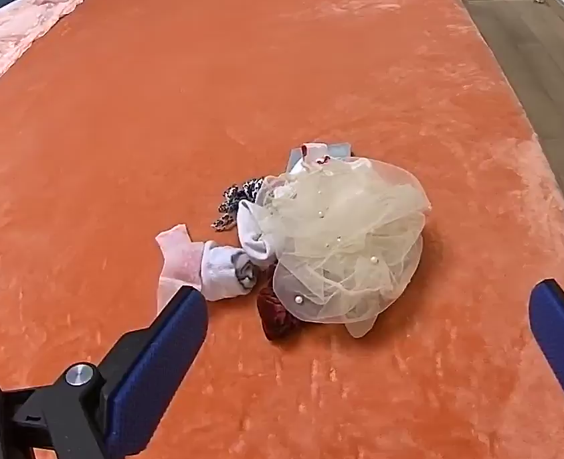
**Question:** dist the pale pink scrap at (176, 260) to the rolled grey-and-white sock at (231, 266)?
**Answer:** 5.5 centimeters

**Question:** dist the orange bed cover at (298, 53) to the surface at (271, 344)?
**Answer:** 51.3 centimeters

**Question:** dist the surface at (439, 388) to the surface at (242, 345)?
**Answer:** 17.7 centimeters

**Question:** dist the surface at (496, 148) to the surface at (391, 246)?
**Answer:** 22.4 centimeters

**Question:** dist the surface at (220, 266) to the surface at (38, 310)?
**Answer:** 28.4 centimeters

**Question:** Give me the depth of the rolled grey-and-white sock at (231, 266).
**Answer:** 37.2 centimeters

